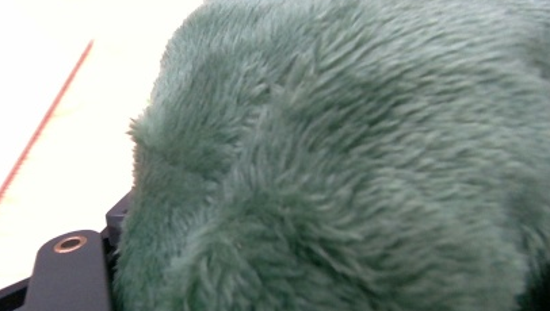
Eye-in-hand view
From where the camera sits, does pixel 54,58 lie nearer than pixel 11,212? no
please estimate depth for pixel 337,130
Round it. 5 centimeters
I need to know if pixel 71,102 is closer than 9 centimeters to the camera. no
Is pixel 75,48 out past 10 centimeters from the camera? yes
Out of pixel 27,246 and pixel 58,156, which is closer in? pixel 27,246
Give an estimate of the distance between pixel 11,212 and pixel 75,48. Round it. 12 centimeters
